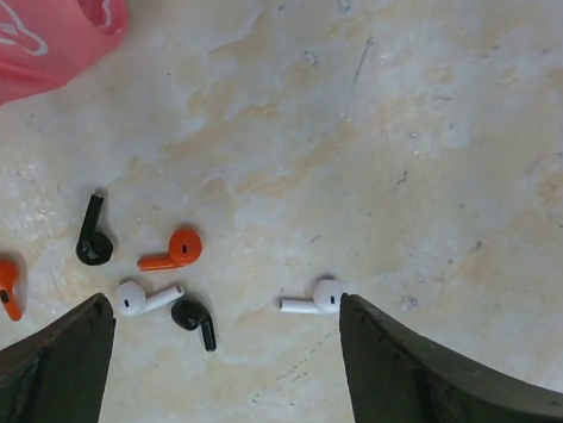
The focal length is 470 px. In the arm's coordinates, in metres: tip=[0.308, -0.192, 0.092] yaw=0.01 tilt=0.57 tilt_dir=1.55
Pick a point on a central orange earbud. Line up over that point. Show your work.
Central orange earbud: pixel (174, 250)
Spot straight below the gripper: (227, 240)
Error right in the image ~ -0.024 m
Error up in the image ~ -0.002 m
Image right, in the arm's axes = (cos(yaw), sin(yaw)) = (cos(0.01), sin(0.01)) = (1.000, 0.010)
Image up, in the arm's axes = (-sin(yaw), cos(yaw)) = (-0.010, 1.000)
Move = error right * image right + error up * image up = -0.024 * (1.000, 0.010) + (-0.002) * (-0.010, 1.000) = (-0.024, -0.002) m
Target = tip + move = (0.308, -0.192) + (-0.024, -0.002) = (0.284, -0.194) m
Length of the move = sqrt((-0.024)**2 + (-0.002)**2) = 0.024 m
Lined up before the move (within 0.02 m)? 0.024 >= 0.02, so no
